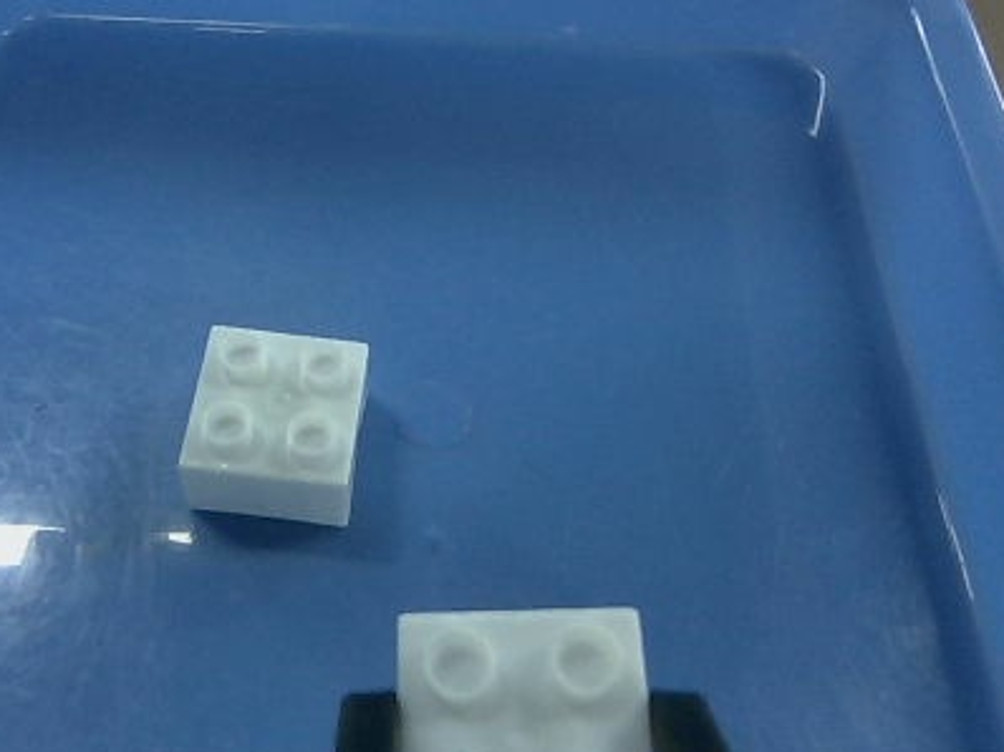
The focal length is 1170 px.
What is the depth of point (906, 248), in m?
0.274
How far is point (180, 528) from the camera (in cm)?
23.3
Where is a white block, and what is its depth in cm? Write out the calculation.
Location: (271, 432)
Endpoints: (261, 516), (284, 333)
Apparent size = sqrt((284 - 261)^2 + (516 - 333)^2) = 184 px
Actual size: about 3.6 cm
Distance from the camera = focal length * actual size / apparent size = 1170 * 3.6 / 184 = 22.9 cm
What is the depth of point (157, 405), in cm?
24.8
